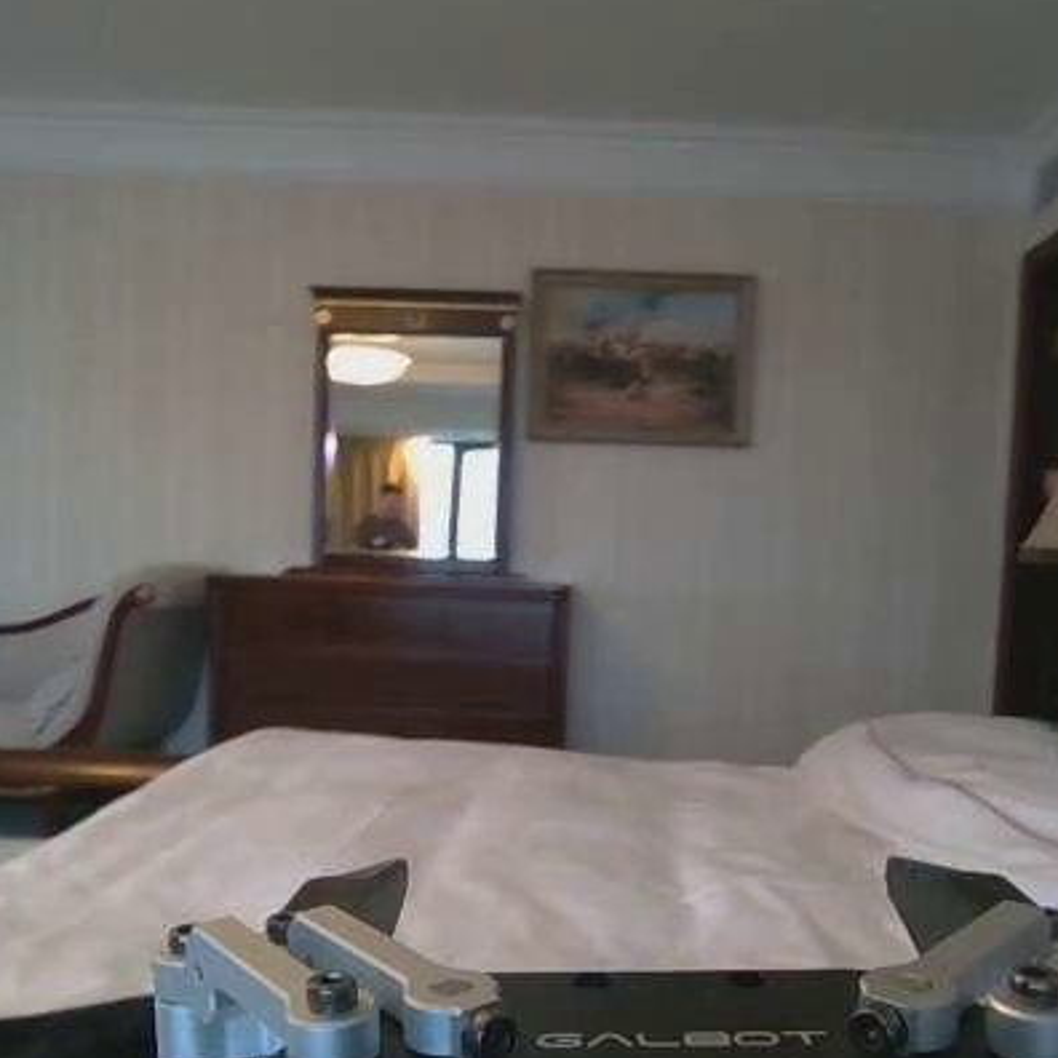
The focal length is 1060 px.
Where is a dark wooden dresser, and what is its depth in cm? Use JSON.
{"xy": [394, 653], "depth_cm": 318.9}
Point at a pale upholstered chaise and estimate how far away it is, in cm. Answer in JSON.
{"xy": [102, 671], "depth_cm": 294.4}
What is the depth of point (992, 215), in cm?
352.9
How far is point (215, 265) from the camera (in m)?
3.513
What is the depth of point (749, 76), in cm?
311.7
